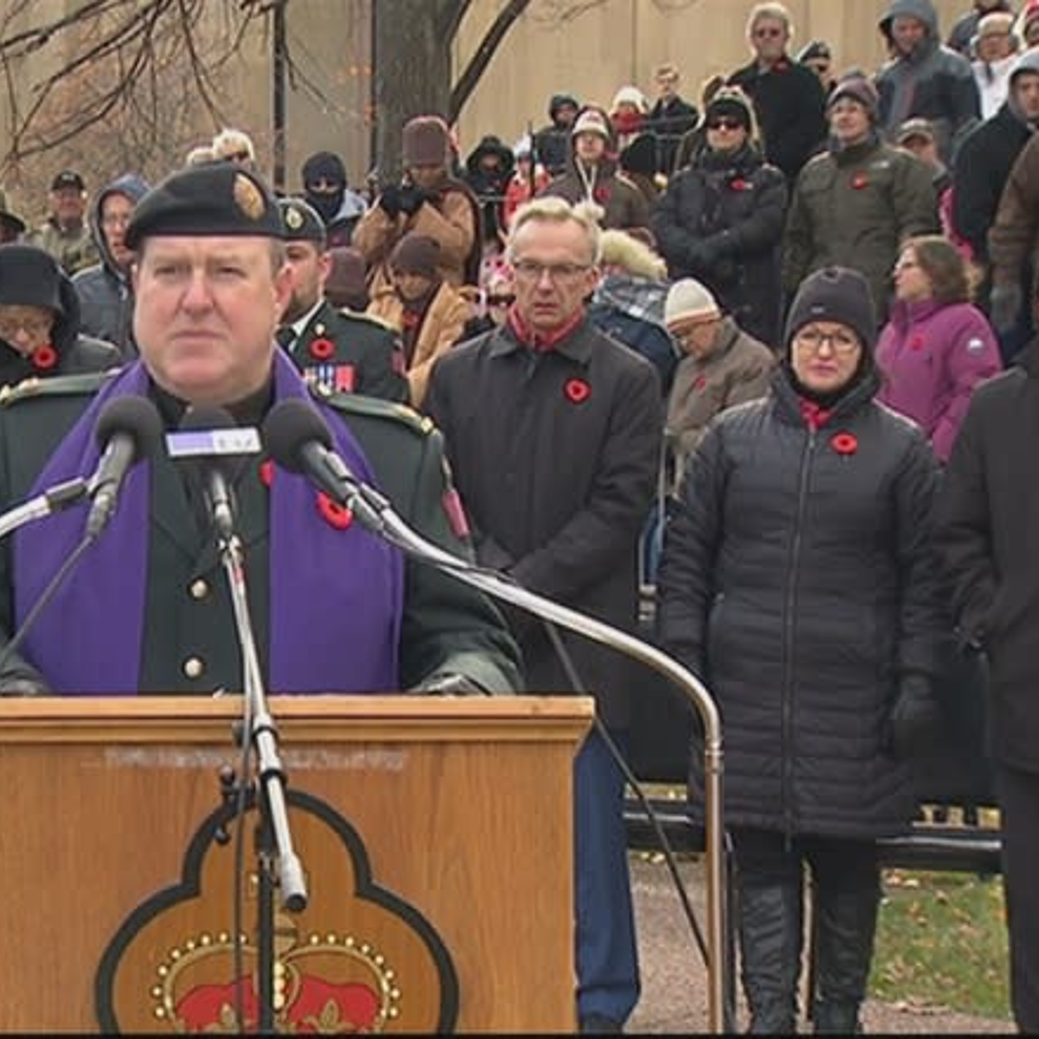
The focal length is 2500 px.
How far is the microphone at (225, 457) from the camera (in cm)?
357.8
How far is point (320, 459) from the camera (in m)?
3.689
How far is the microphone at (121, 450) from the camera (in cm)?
365.8
